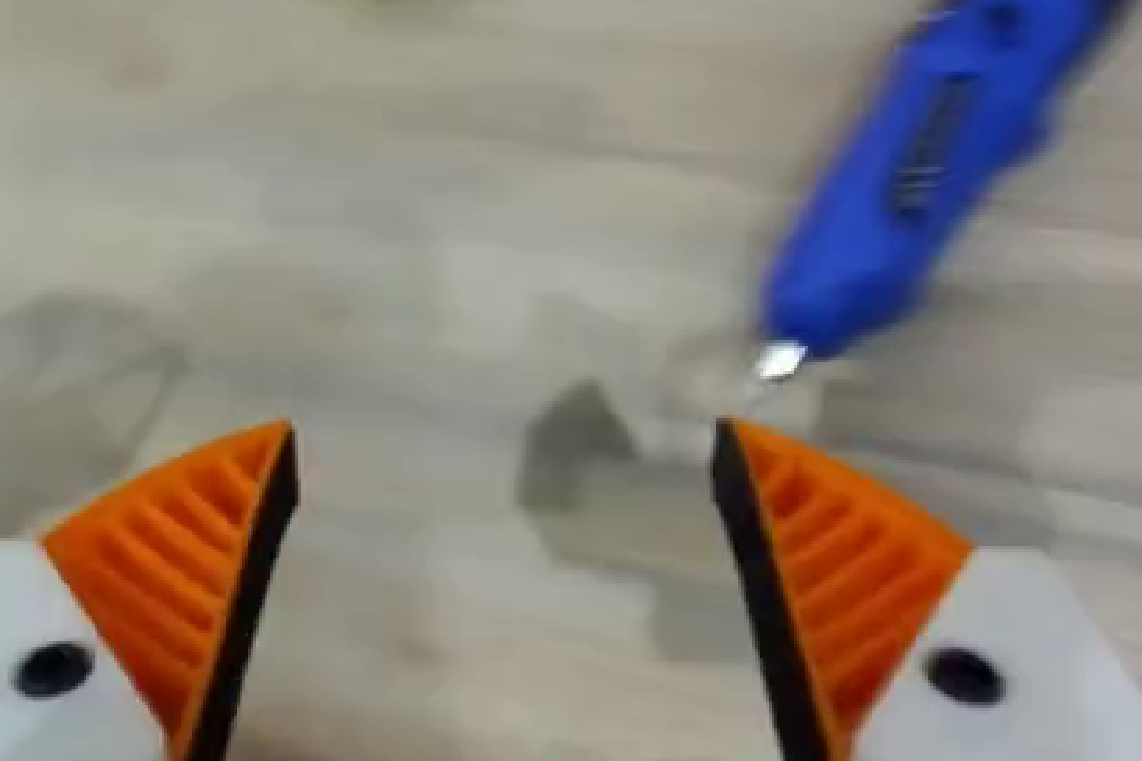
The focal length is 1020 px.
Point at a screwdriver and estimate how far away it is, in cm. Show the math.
Position in the image: (962, 107)
Edges: (871, 91), (1004, 172)
Size in pixels = √((1004 - 871)² + (172 - 91)²) = 156 px
True size ≈ 4.9 cm
Depth = focal length · true size / size in pixels = 1020 · 4.9 / 156 = 32.0 cm
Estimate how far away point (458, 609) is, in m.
0.41
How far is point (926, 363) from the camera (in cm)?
36.3
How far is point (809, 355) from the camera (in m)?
0.35
